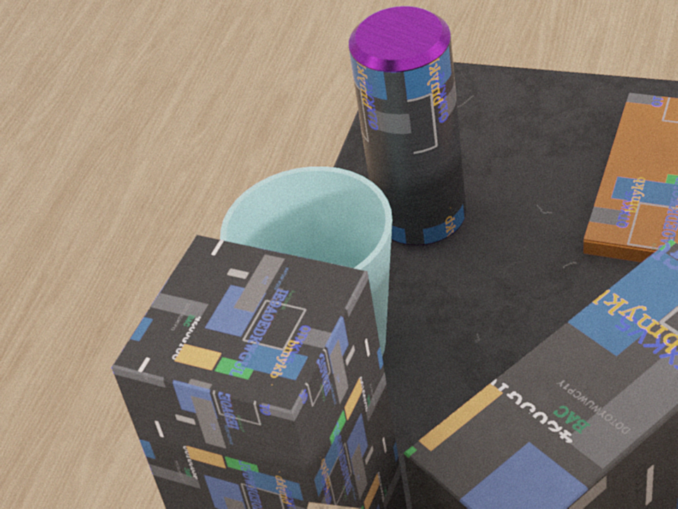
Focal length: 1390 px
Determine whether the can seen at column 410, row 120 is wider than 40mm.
yes
